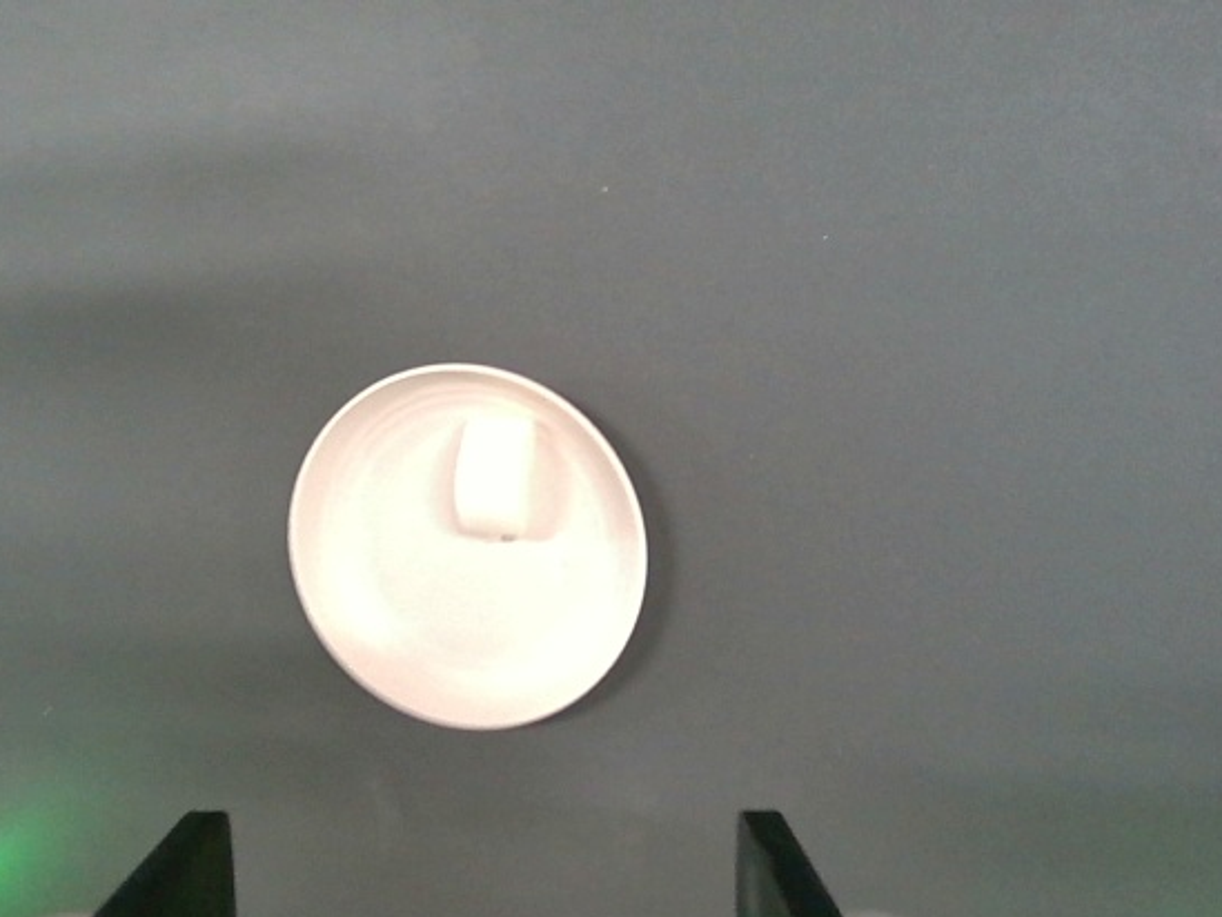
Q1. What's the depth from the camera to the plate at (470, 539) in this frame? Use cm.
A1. That's 47.5 cm.

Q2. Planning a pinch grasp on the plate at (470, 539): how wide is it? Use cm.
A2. Just about 19.4 cm.

